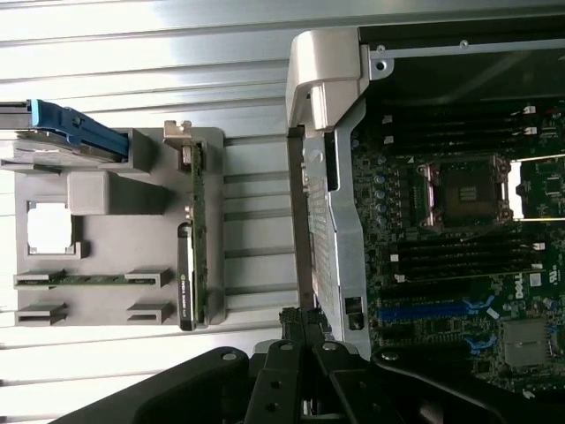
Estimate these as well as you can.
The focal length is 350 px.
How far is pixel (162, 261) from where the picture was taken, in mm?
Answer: 366mm
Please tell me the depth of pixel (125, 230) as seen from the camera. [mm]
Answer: 364mm
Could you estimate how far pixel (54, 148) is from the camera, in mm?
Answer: 250mm
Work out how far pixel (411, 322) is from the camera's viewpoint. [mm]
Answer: 358mm
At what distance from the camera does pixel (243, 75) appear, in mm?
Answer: 369mm
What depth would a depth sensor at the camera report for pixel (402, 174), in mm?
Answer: 350mm
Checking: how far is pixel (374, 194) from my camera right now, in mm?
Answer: 351mm
